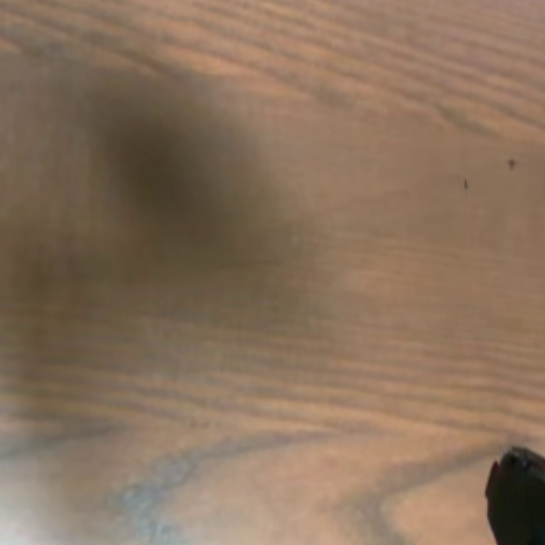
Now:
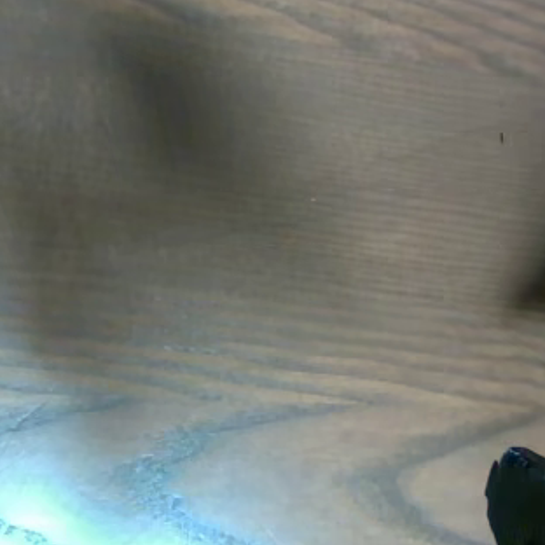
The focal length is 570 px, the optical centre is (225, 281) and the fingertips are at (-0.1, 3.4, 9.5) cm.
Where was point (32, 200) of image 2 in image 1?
[30, 236]
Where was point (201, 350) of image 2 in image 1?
[189, 378]
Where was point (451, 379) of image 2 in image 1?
[429, 408]
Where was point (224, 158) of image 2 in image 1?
[210, 201]
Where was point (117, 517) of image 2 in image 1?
[107, 544]
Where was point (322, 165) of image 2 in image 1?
[301, 207]
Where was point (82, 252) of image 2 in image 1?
[76, 285]
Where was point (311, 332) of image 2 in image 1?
[294, 362]
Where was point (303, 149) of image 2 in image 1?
[283, 193]
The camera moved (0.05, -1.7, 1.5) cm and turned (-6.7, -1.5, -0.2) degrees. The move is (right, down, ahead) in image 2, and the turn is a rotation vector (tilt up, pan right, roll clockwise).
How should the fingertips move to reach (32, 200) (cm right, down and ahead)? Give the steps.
In image 1: (30, 236)
Lens distortion: small
Without the rotation = (30, 236) rotated by (6.7, 1.5, 0.2) degrees = (44, 168)
Parallax in y = 168 - 200 = -32 px
Pixels from centre = 168 - 281 = -113 px
Depth = (focal length * move down - pixels from centre * move ahead) / parallax = (570 * (-1.7) - (-113) * 1.5) / (-32) = (-969 - (-169.5)) / (-32) = -799.5 / (-32) = 25.0 cm
Right of the camera = (x - centre x) * depth / focal length = (32 - 225) * 25.0 / 570 = -8.5 cm
Down from the camera = (y - centre y) * depth / focal length = (200 - 281) * 25.0 / 570 = -3.6 cm
From the fingertips = (right, down, depth) - fingertips = (-8.5, -3.6, 25.0) - (-0.1, 3.4, 9.5) = (-8.4, -7.0, 15.5) cm
If I closed now, would that point be between the fingertips? no
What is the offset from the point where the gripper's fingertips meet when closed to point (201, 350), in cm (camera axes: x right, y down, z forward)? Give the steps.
In image 1: (189, 378)
Lens distortion: small
Without the rotation = (189, 378) rotated by (6.7, 1.5, 0.2) degrees = (204, 310)
Parallax in y = 310 - 350 = -40 px
Pixels from centre = 310 - 281 = 29 px
Depth = (focal length * move down - pixels from centre * move ahead) / parallax = (570 * (-1.7) - 29 * 1.5) / (-40) = (-969 - 43.5) / (-40) = -1012.5 / (-40) = 25.3 cm
Right of the camera = (x - centre x) * depth / focal length = (201 - 225) * 25.3 / 570 = -1.1 cm
Down from the camera = (y - centre y) * depth / focal length = (350 - 281) * 25.3 / 570 = 3.1 cm
From the fingertips = (right, down, depth) - fingertips = (-1.1, 3.1, 25.3) - (-0.1, 3.4, 9.5) = (-1.0, -0.3, 15.8) cm
If I closed now, would that point be between the fingertips? no
